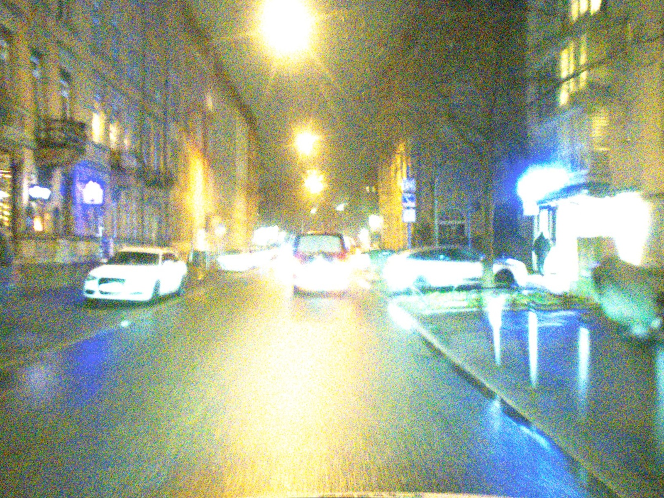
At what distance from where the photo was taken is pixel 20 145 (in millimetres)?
20132

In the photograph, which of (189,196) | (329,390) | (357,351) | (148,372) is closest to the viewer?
(329,390)

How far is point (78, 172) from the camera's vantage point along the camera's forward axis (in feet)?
82.8

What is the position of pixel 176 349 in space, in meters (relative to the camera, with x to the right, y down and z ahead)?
(-2.41, 1.48, 10.41)

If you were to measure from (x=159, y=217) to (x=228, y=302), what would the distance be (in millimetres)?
21333

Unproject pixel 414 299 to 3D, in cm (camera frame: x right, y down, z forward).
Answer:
(216, 125, 1753)

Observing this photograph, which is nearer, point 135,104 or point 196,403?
point 196,403

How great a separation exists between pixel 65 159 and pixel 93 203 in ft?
14.2

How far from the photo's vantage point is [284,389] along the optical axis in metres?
7.35

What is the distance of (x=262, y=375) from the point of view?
804 centimetres

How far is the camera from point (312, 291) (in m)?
20.7

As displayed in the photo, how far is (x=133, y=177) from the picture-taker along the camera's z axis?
29.2 metres

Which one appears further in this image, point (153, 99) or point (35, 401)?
point (153, 99)

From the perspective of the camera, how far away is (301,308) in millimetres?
17041

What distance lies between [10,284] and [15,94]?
43.4 feet

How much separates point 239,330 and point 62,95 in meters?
14.8

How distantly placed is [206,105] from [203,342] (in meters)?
44.5

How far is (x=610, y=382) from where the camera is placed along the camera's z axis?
25.0 ft

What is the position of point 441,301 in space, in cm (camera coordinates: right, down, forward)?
(272, 125, 1658)

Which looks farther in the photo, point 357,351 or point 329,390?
point 357,351

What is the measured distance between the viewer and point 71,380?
307 inches

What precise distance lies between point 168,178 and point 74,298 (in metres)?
18.5

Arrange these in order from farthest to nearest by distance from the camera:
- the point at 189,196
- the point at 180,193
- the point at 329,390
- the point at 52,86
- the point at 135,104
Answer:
1. the point at 189,196
2. the point at 180,193
3. the point at 135,104
4. the point at 52,86
5. the point at 329,390
